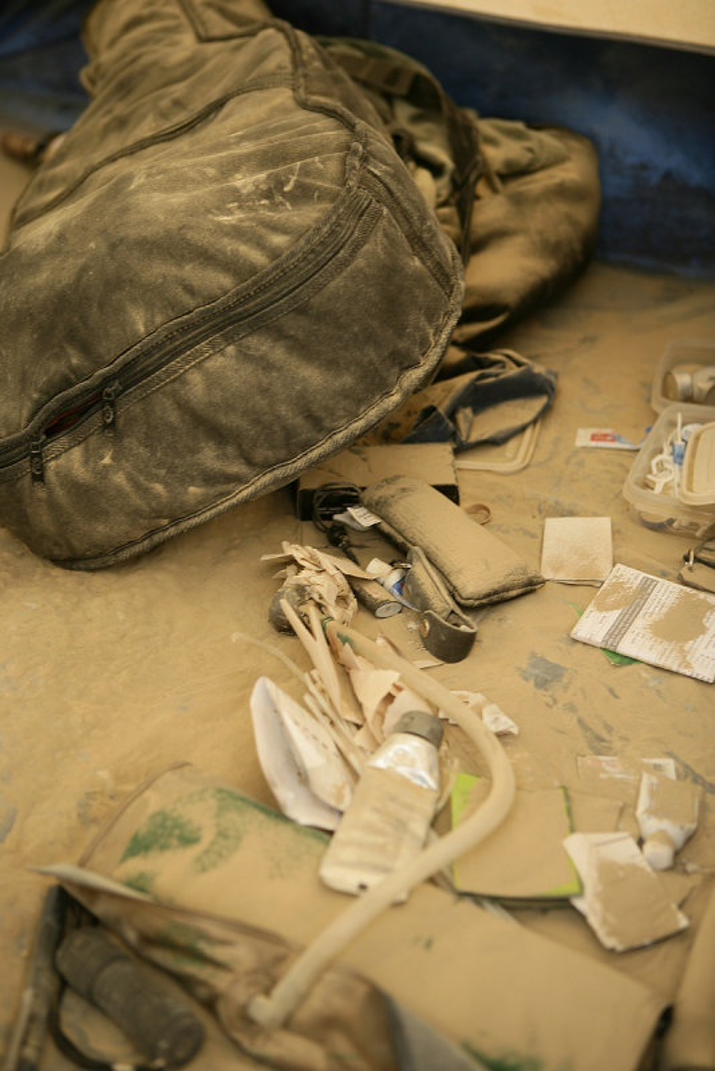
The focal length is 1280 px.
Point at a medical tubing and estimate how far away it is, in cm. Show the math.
Position in the image: (418, 866)
Edge pixels: (273, 1027), (466, 706)
Size in pixels = sqrt((466 - 273)**2 + (1027 - 706)**2) = 375 px
Actual size ~ 23.6 cm
Distance = focal length * actual size / size in pixels = 1280 * 23.6 / 375 = 80.6 cm
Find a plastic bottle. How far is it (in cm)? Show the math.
Position in the image: (387, 807)
Edge pixels: (346, 892), (433, 716)
Size in pixels = sqrt((433 - 346)**2 + (892 - 716)**2) = 196 px
Actual size ~ 13.4 cm
Distance = focal length * actual size / size in pixels = 1280 * 13.4 / 196 = 87.5 cm
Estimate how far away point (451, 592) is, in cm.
110.1
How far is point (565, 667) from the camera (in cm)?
106.9
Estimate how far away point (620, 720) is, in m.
1.017
